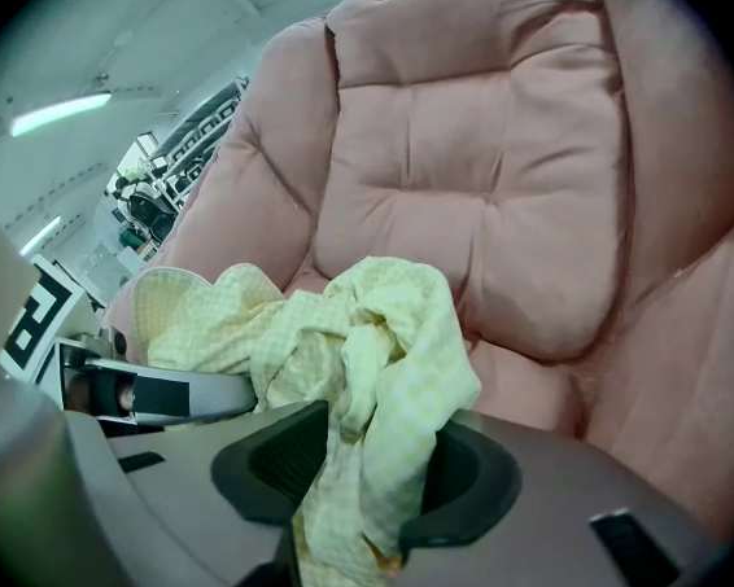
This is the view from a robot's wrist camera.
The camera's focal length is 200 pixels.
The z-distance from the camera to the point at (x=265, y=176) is 9.6 in.
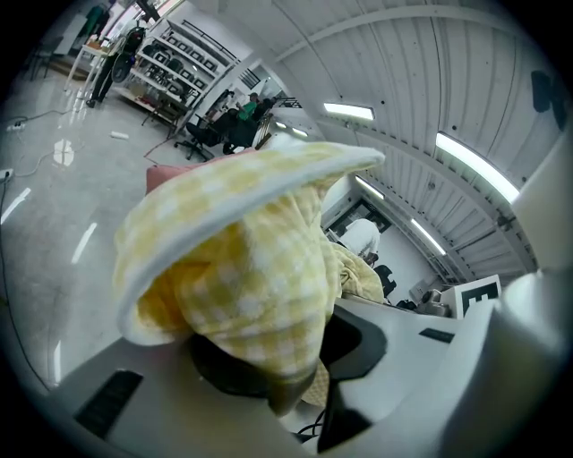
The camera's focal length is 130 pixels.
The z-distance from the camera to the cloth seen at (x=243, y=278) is 2.2 in.
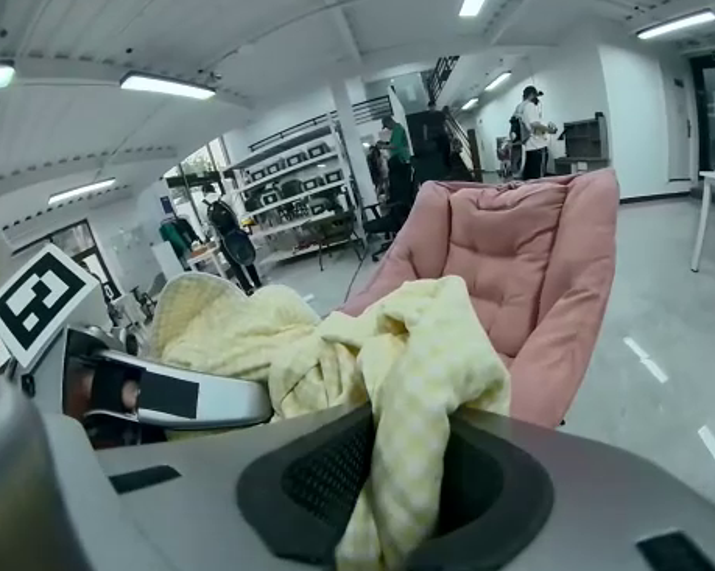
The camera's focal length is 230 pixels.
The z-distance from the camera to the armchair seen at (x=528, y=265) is 20.5 in.
